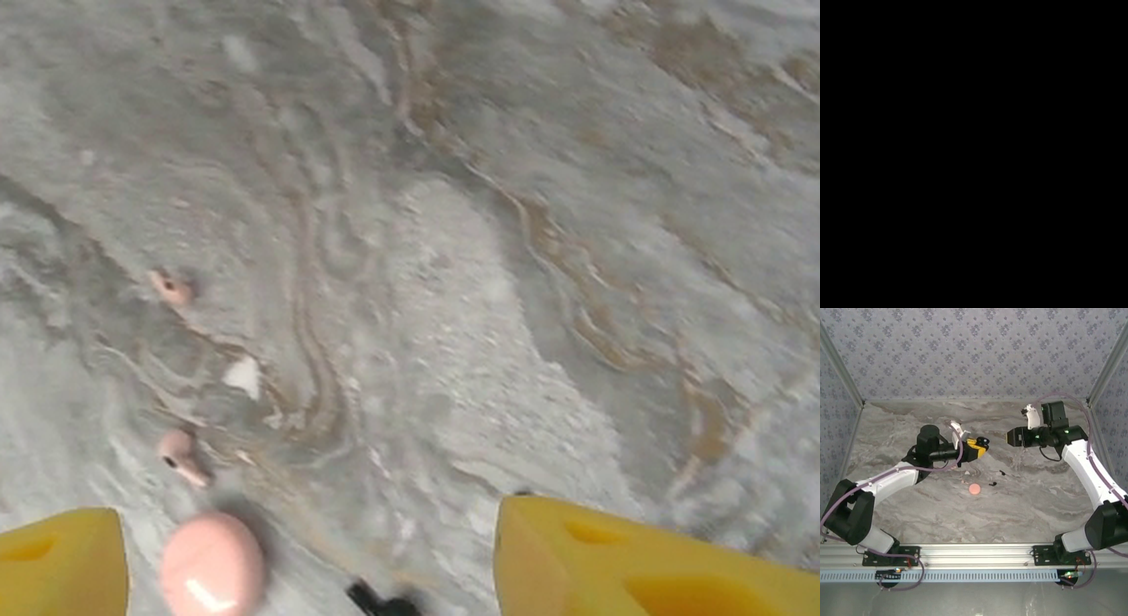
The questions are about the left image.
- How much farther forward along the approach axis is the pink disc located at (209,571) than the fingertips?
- 16.5 cm.
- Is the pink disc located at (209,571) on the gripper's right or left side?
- Left.
